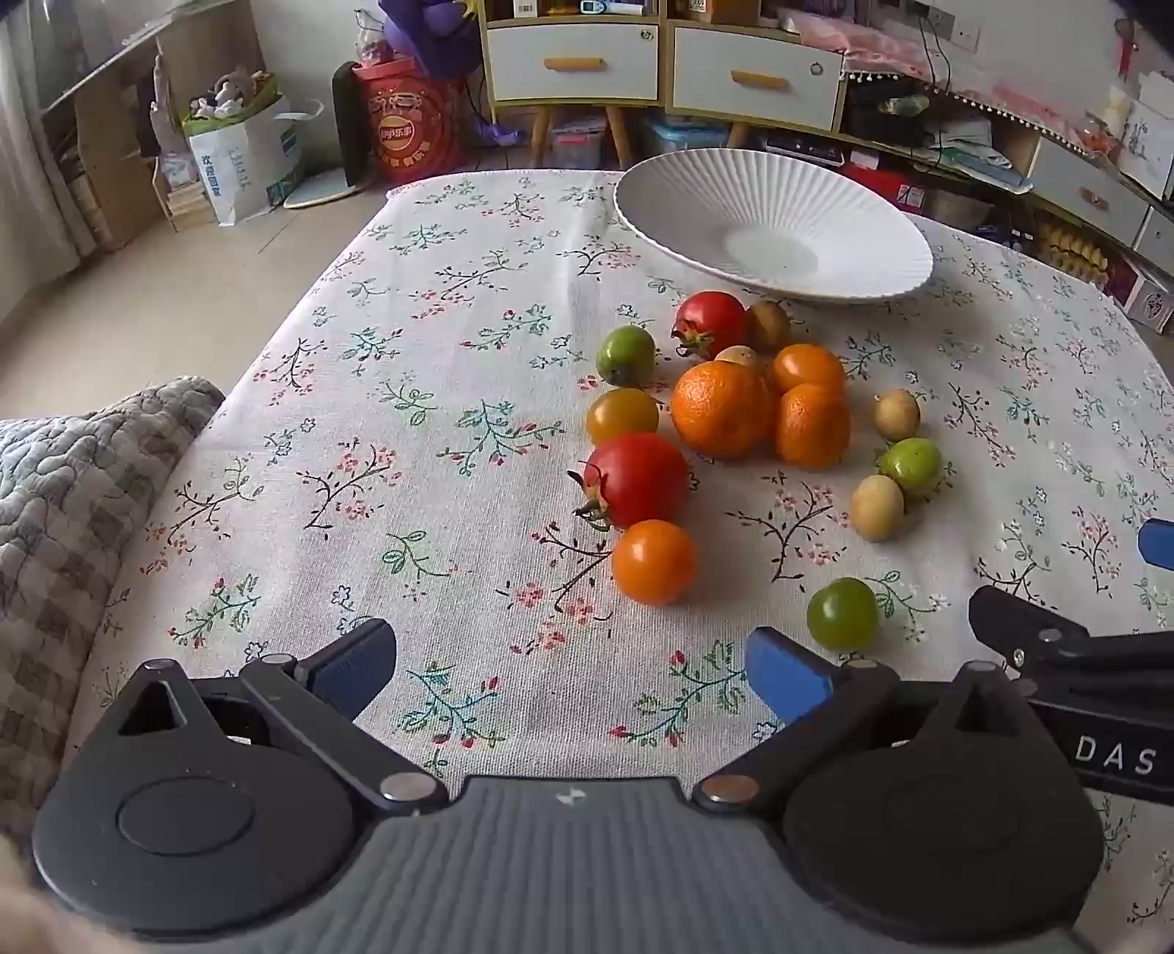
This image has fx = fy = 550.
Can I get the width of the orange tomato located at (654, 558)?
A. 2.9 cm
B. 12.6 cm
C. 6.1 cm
A
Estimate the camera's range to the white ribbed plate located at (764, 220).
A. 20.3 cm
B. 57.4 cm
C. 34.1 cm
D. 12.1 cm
C
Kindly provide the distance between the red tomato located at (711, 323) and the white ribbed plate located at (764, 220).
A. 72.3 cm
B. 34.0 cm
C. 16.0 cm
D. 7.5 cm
C
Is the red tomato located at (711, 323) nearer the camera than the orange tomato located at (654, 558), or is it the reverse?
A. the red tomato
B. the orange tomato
B
